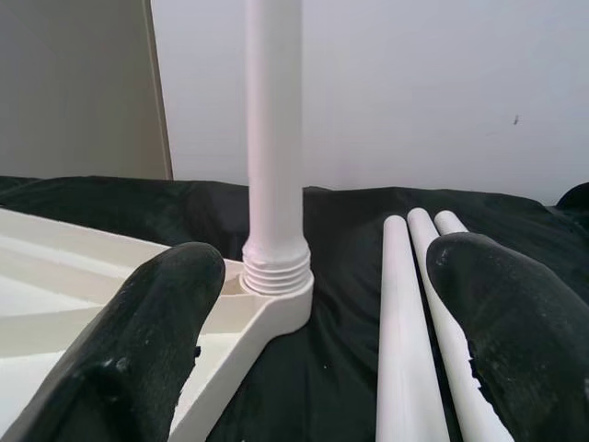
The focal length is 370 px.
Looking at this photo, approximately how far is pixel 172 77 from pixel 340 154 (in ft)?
0.848

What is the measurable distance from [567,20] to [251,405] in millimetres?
503

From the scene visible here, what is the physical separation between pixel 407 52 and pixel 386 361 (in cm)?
37.2

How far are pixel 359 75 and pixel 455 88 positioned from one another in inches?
4.63

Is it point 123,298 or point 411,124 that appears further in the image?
point 411,124

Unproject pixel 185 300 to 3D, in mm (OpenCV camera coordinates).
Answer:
(-22, 17, 75)

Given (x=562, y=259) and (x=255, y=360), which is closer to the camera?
(x=255, y=360)

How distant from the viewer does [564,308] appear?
62mm

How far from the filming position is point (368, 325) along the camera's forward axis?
0.306m

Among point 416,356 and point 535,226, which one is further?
point 535,226

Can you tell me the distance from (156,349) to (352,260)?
0.349 m

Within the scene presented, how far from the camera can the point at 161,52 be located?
20.18 inches

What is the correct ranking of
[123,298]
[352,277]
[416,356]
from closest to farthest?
[123,298]
[416,356]
[352,277]

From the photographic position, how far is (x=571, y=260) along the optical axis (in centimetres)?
40.2

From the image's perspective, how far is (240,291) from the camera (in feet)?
0.964

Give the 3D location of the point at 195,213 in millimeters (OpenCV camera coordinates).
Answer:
(-132, -6, 503)

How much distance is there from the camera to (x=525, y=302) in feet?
0.218

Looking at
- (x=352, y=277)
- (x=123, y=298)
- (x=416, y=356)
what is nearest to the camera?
(x=123, y=298)

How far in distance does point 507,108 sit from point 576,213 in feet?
0.516

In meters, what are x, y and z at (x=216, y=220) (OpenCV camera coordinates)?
(-0.100, 0.004, 0.489)

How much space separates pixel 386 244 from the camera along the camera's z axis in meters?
0.389

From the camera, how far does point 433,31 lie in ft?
1.439

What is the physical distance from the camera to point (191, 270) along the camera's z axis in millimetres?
84
